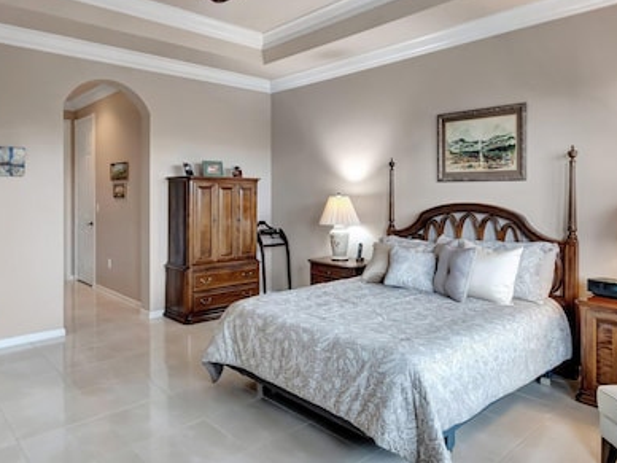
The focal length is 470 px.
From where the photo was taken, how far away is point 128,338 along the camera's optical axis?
449 centimetres

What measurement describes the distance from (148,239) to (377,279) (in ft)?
8.55

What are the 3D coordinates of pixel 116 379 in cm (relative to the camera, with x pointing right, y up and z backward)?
(-143, -109, -352)

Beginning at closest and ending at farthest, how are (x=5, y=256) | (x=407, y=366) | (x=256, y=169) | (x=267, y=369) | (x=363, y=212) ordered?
(x=407, y=366) < (x=267, y=369) < (x=5, y=256) < (x=363, y=212) < (x=256, y=169)

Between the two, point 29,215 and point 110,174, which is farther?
point 110,174

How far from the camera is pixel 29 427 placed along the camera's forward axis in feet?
9.14

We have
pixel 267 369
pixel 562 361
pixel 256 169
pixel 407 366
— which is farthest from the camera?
pixel 256 169

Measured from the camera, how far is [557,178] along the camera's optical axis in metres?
3.68

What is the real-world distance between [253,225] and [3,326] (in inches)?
104

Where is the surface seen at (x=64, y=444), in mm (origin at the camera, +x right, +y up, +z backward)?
(-1346, -1167, -2615)

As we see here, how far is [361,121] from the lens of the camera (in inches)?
197

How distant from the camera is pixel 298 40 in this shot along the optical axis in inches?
179

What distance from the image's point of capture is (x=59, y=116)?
4.32 meters

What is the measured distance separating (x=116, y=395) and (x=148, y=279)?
81.6 inches

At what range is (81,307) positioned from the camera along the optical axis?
5.58 metres

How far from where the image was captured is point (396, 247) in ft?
13.2

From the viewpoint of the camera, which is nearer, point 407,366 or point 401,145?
point 407,366

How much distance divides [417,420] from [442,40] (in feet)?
10.8

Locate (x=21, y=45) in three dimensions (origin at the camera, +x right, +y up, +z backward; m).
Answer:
(-2.56, 1.66, -4.02)

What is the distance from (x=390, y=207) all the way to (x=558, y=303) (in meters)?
1.71

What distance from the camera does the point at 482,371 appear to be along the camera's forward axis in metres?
2.62

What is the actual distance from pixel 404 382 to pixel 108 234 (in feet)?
16.7

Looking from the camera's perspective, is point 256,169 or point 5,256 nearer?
point 5,256
